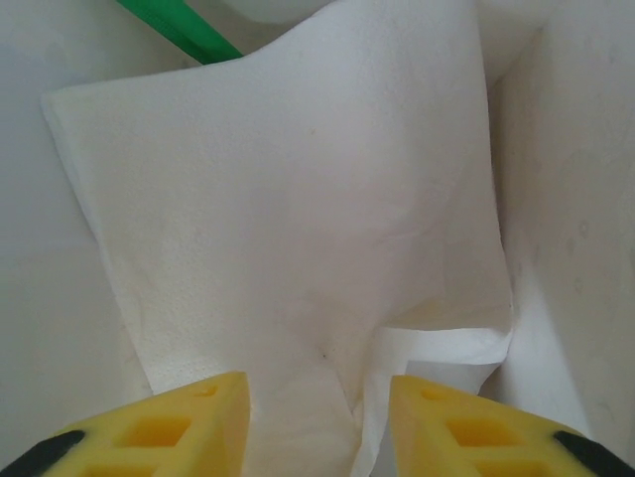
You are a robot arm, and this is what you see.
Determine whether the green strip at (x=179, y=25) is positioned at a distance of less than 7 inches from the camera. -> yes
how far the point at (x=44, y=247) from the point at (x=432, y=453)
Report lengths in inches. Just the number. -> 3.2
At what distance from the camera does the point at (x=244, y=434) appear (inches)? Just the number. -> 3.6
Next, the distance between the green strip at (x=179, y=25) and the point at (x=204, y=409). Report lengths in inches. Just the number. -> 3.7
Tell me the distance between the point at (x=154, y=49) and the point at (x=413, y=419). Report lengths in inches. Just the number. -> 4.5
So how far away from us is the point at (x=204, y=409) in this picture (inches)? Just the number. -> 2.8
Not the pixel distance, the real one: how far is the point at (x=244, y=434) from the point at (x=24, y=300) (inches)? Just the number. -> 2.1
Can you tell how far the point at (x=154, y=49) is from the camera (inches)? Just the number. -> 4.3
